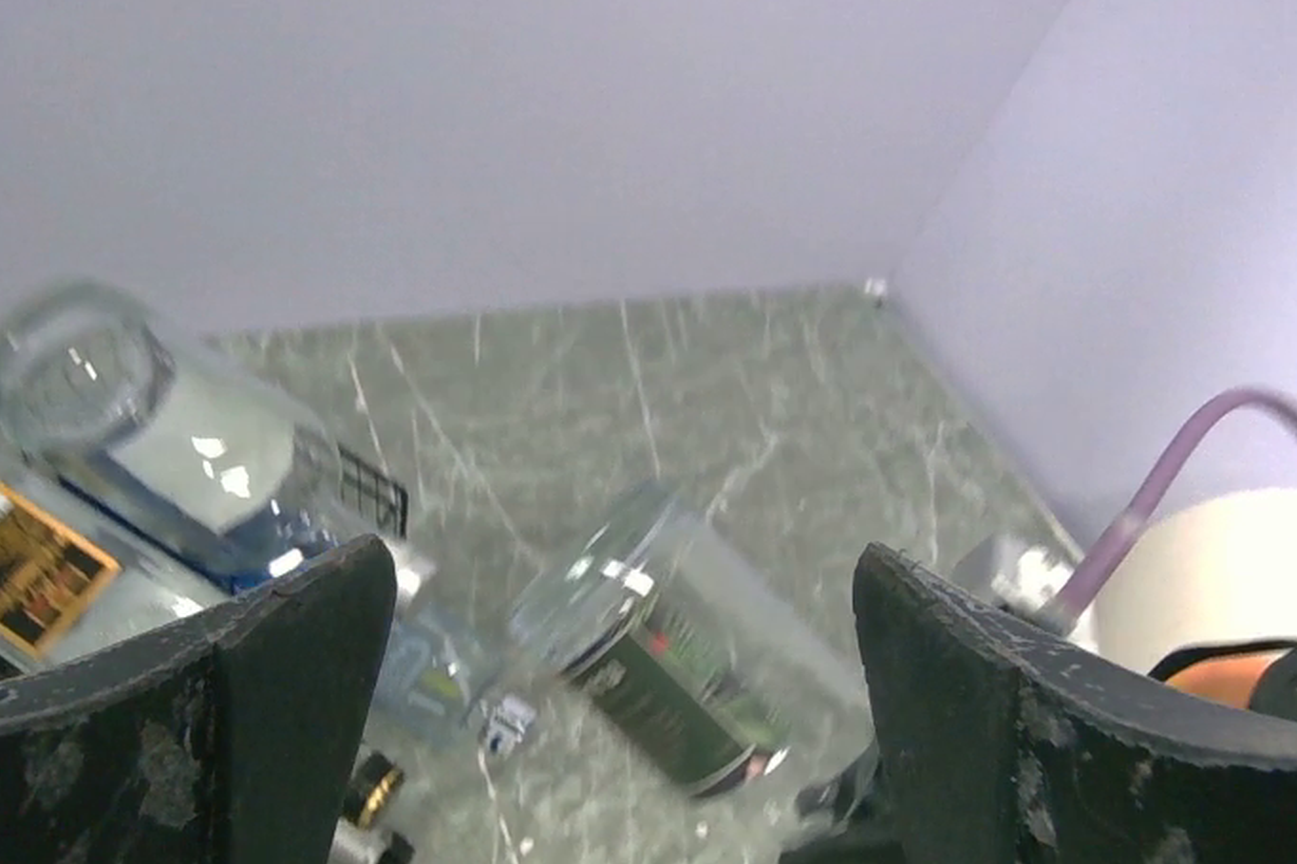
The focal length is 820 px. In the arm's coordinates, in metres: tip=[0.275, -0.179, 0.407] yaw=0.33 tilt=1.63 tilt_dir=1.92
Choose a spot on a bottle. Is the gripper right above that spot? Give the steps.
Bottle: pixel (168, 435)
Going straight down, the gripper lands: below the picture
Gap right in the picture ~ -0.177 m
Gap up in the picture ~ 0.192 m
Picture right, in the arm's axes = (cos(yaw), sin(yaw)) = (cos(0.33), sin(0.33)) = (0.946, 0.324)
Picture up, in the arm's axes = (-sin(yaw), cos(yaw)) = (-0.324, 0.946)
Move = gap right * picture right + gap up * picture up = -0.177 * (0.946, 0.324) + 0.192 * (-0.324, 0.946) = (-0.230, 0.124) m
New position = tip + move = (0.275, -0.179) + (-0.230, 0.124) = (0.045, -0.055) m
Distance to move = sqrt((-0.230)**2 + 0.124**2) = 0.261 m
Lined up (within 0.02 m)? 0.261 >= 0.02, so no
